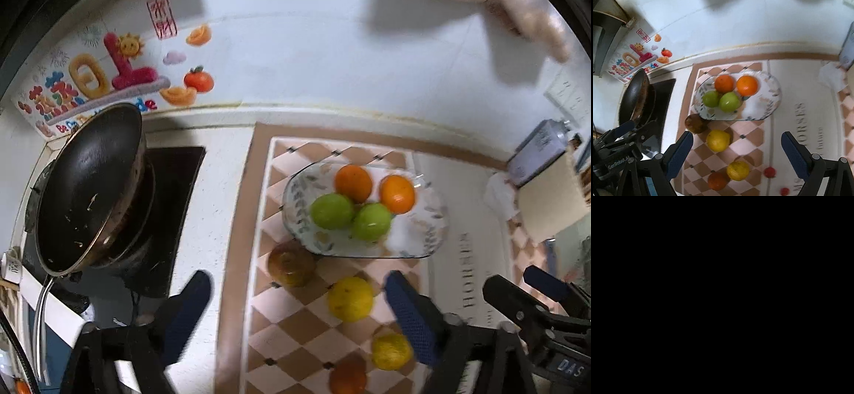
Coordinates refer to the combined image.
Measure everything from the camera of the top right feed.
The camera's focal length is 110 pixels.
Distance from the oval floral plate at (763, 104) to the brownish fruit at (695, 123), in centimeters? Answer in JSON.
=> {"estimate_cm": 20.7}
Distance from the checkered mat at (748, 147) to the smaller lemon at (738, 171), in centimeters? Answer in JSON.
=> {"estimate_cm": 8.2}
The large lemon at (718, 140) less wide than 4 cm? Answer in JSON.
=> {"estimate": false}
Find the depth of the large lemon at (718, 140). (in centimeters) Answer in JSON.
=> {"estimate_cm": 27.3}
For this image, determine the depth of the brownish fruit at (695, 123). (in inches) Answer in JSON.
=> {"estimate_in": 12.3}
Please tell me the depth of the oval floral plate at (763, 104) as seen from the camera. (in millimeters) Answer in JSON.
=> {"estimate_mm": 326}
